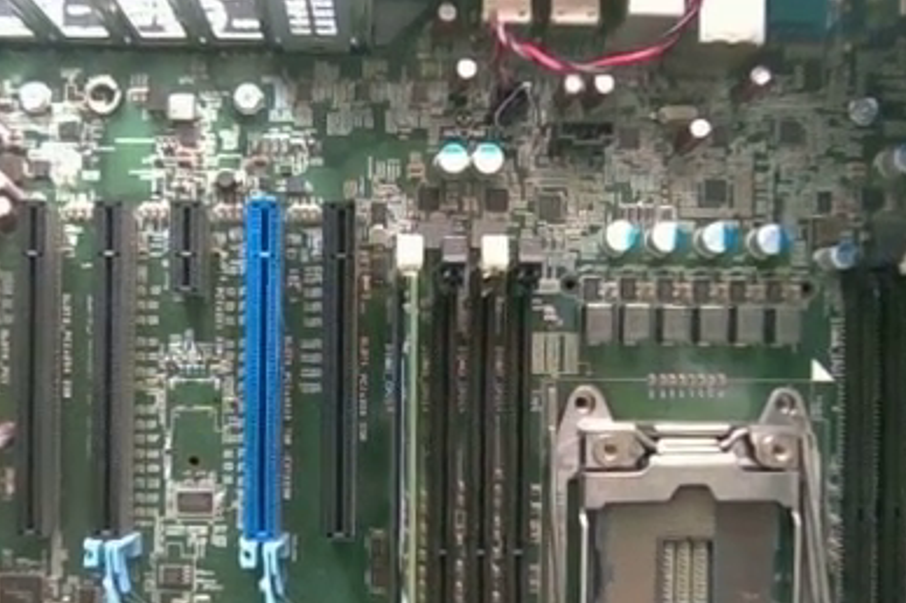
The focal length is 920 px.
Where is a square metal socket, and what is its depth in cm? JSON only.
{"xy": [685, 545], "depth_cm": 25.3}
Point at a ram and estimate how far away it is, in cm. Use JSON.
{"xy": [409, 545], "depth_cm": 23.2}
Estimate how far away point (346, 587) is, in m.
0.253
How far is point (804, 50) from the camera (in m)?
0.257
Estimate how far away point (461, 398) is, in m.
0.252
